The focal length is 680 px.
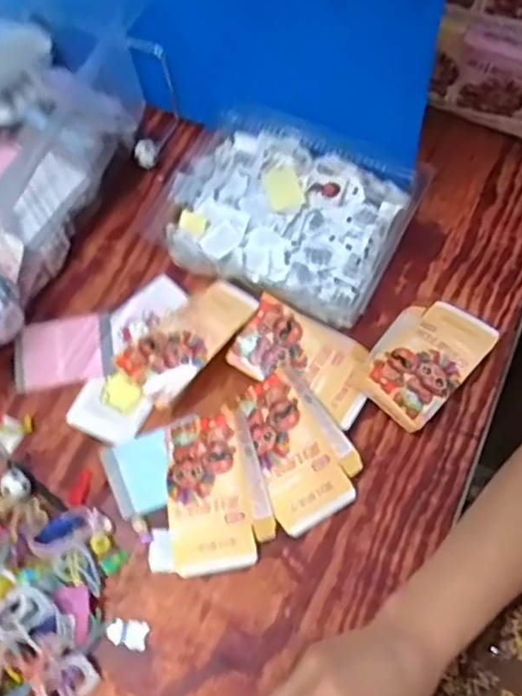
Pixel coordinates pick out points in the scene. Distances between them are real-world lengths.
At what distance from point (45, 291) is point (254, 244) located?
209 mm

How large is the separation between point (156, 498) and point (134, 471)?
31 mm

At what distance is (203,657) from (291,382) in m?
0.22

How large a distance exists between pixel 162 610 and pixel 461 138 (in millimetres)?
536

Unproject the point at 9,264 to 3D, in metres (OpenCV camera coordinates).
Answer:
(-0.214, -0.066, 0.615)

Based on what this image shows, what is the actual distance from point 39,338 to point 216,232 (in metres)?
0.19

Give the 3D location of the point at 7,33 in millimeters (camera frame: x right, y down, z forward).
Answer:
(-232, -282, 697)

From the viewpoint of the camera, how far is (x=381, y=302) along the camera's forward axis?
2.000 ft

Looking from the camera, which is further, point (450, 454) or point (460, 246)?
point (460, 246)

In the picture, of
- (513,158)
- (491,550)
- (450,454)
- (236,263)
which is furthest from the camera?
(513,158)

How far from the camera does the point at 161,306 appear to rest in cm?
63.6

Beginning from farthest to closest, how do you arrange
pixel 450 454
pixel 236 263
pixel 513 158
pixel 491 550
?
1. pixel 513 158
2. pixel 236 263
3. pixel 450 454
4. pixel 491 550

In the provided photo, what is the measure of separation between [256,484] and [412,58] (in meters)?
0.37

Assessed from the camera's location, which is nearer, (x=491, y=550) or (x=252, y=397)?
(x=491, y=550)

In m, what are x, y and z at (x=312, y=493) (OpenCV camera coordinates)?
(0.042, 0.119, 0.532)

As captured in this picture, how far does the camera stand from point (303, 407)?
0.54 m

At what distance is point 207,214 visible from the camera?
0.64 metres

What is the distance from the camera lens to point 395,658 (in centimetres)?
37.2

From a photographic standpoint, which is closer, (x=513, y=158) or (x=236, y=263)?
(x=236, y=263)

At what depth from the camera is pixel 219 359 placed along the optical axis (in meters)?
0.59

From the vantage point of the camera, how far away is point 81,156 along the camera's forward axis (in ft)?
2.14

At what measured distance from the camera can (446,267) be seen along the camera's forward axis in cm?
63.3

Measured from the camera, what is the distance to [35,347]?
635 mm
